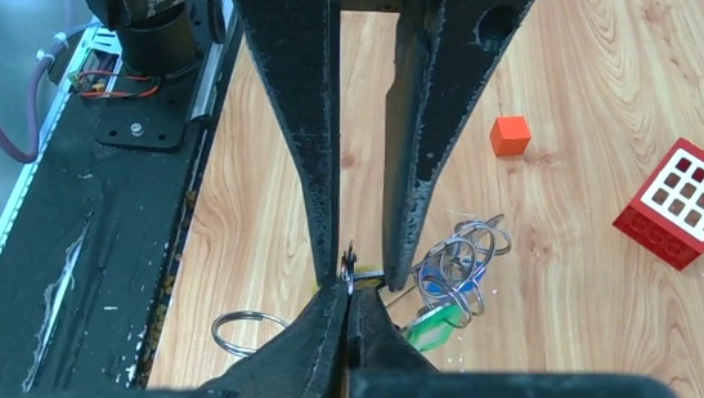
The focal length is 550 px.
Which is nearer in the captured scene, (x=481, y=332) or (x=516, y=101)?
(x=481, y=332)

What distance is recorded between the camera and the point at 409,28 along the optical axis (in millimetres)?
123

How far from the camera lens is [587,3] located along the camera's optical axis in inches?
23.75

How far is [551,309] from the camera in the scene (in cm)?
40.4

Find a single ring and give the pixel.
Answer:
[245,331]

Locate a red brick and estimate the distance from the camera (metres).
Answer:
(680, 202), 0.423 metres

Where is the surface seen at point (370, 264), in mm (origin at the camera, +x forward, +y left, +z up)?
(420, -14, -50)

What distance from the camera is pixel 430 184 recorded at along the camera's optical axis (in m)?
0.129

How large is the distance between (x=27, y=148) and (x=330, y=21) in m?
0.441

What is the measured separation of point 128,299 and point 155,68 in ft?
0.668

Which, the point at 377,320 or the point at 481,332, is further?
the point at 481,332

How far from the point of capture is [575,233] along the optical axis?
0.441m

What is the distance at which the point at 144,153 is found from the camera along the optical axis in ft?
1.525

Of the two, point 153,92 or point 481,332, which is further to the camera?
point 153,92

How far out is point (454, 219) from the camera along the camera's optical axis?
0.444 metres

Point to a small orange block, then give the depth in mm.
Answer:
(510, 135), 465 mm

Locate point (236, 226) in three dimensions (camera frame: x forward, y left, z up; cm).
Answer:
(43.3, 8.9, -2.2)

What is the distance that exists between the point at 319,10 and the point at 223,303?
1.080 feet

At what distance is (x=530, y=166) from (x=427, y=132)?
383 millimetres

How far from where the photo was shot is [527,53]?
1.818 feet

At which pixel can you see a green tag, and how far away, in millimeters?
(427, 327), 393 millimeters
